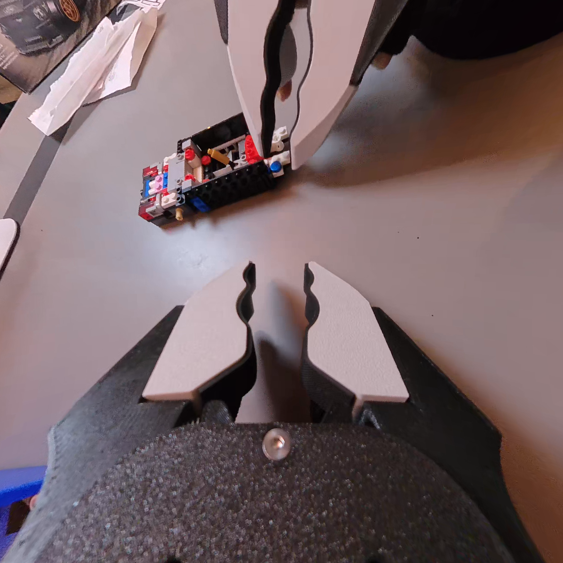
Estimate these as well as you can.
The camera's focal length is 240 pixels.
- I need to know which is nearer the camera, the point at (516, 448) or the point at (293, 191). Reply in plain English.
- Between the point at (293, 191) and the point at (516, 448), the nearer to the camera turns out to be the point at (516, 448).
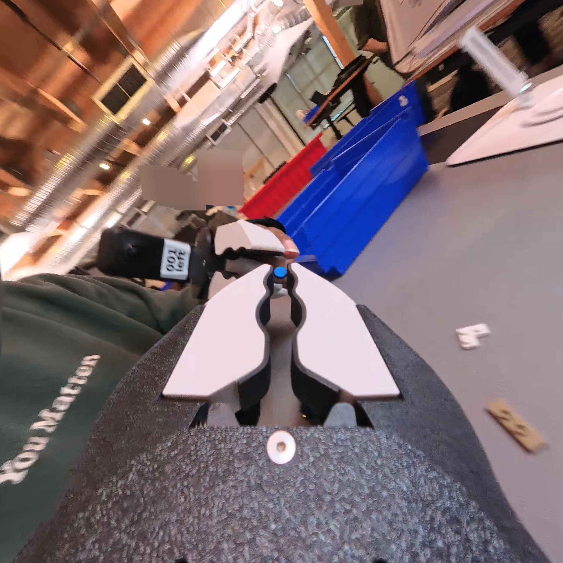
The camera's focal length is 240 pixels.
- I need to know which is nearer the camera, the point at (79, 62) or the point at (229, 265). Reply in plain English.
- Between the point at (229, 265) and the point at (79, 62), the nearer to the camera turns out to be the point at (229, 265).
